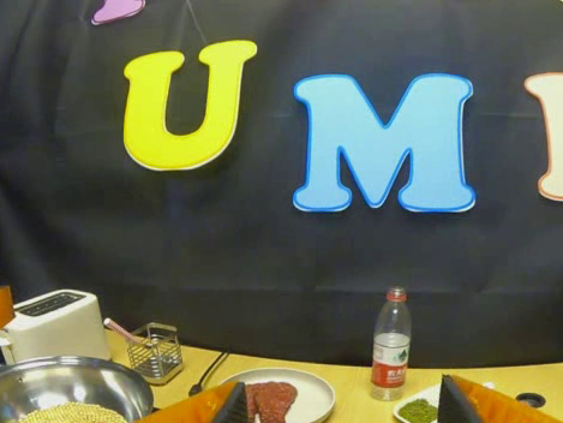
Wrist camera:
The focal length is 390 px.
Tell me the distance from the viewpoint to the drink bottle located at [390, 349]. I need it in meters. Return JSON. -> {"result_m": 0.56}
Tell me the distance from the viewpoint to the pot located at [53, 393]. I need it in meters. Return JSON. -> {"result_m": 0.44}
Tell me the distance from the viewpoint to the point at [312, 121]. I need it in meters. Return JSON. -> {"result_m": 0.73}
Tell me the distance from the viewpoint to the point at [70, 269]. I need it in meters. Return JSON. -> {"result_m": 0.91}
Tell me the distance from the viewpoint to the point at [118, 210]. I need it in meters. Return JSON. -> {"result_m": 0.86}
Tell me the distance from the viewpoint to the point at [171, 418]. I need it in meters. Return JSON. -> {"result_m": 0.11}
